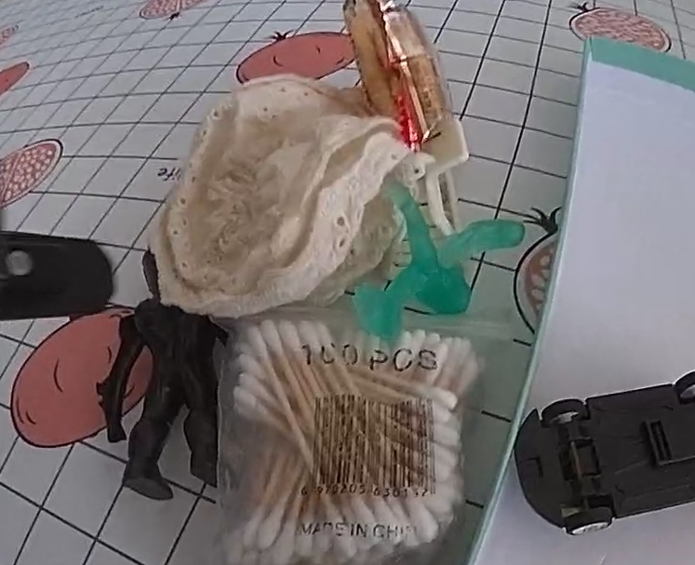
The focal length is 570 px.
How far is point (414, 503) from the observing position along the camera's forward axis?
0.424 ft

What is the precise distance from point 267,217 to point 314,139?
0.03m

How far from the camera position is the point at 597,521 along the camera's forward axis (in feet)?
0.40

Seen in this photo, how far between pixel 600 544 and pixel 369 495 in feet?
0.24

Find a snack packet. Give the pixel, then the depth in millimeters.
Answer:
(400, 64), 158 millimeters

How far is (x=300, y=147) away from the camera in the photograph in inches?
5.99

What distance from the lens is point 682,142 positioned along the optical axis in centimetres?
23.4

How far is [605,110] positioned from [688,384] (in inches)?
6.29

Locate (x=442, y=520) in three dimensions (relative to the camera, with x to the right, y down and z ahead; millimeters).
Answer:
(24, 56, 129)

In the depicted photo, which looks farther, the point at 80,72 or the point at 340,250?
the point at 80,72

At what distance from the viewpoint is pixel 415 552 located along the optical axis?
125 millimetres

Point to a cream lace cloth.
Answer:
(273, 221)

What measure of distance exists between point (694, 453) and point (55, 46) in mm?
513

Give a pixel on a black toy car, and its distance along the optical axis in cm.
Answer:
(634, 445), 13.3 cm

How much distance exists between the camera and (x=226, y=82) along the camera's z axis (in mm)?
312

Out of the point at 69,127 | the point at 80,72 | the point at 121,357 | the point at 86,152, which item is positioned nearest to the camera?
the point at 121,357

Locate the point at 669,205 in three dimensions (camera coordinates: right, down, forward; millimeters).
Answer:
(133, -41, 212)

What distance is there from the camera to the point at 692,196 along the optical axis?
214mm

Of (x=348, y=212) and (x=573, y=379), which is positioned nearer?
(x=348, y=212)

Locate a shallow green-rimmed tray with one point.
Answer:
(543, 342)

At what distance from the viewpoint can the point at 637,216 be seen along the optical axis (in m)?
0.21
